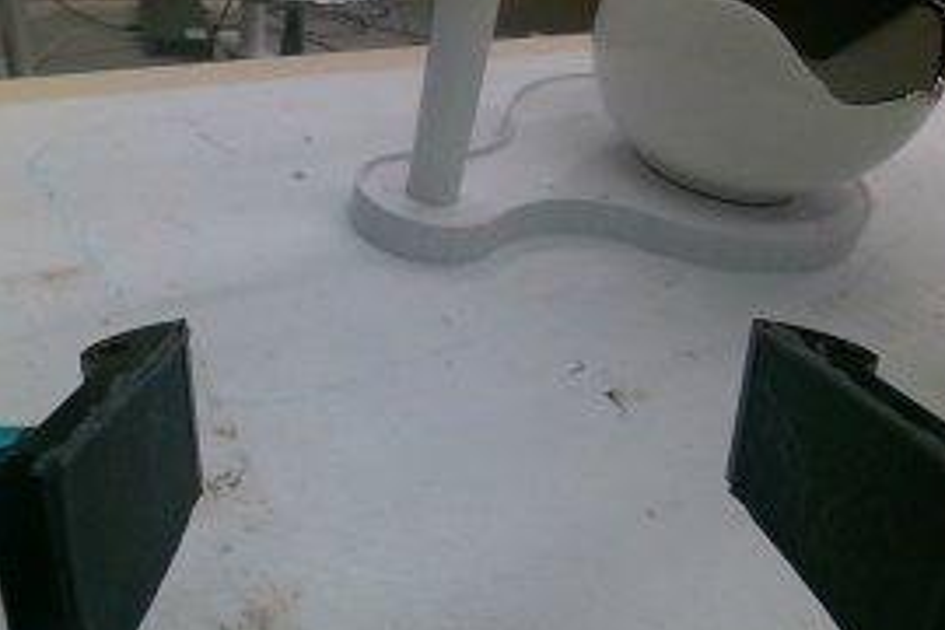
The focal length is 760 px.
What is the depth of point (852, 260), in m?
0.322
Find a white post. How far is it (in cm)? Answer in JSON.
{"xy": [453, 120], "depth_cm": 26.3}
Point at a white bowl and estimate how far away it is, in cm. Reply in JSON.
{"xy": [729, 117], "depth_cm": 27.6}
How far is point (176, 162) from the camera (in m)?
0.303
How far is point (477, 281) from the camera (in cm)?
26.9
